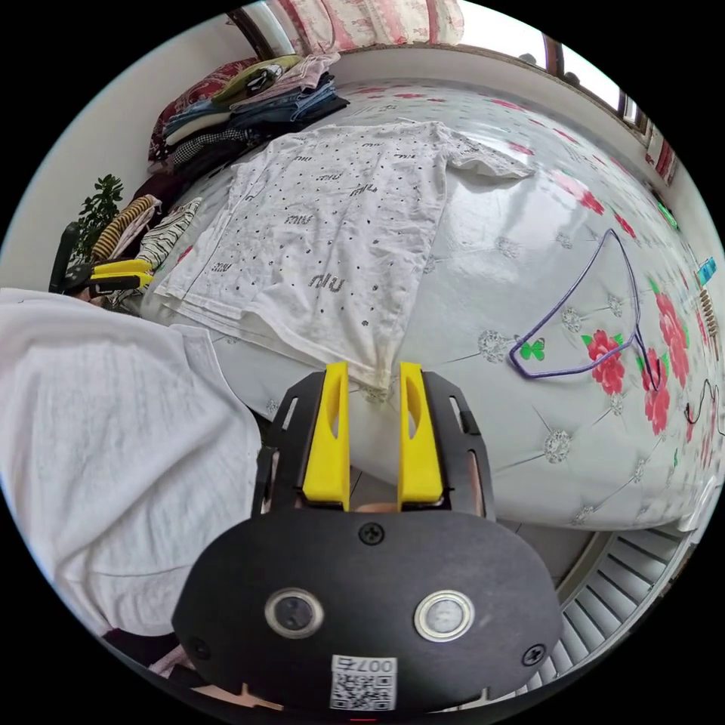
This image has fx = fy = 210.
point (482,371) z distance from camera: 178 millimetres.
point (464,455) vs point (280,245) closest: Point (464,455).
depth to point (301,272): 237 millimetres.
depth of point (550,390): 159 millimetres.
